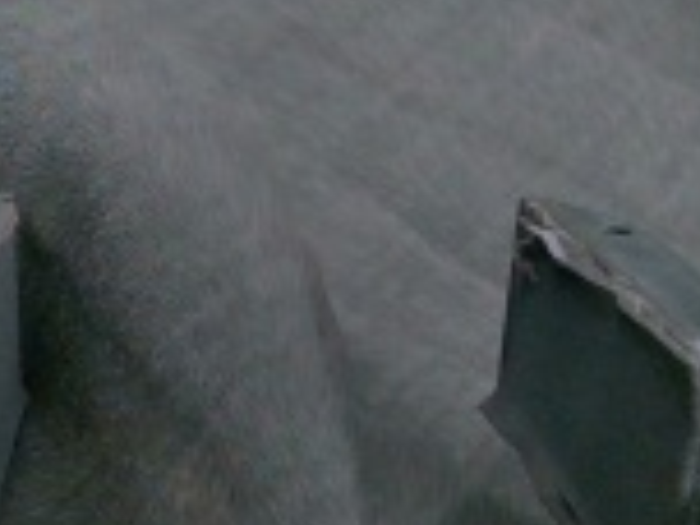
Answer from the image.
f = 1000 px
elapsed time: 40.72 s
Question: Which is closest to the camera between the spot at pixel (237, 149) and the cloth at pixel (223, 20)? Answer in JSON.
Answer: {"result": "spot at pixel (237, 149)"}

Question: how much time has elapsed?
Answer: 40.72 seconds

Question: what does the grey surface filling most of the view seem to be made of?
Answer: it looks like a soft, fuzzy fabric.

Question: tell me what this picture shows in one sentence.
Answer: a blurry close-up of a grey, fuzzy, slightly creased surface, with a dark, worn-edged gripper finger on the right and part of another at the left edge.

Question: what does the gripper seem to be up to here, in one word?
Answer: grasping

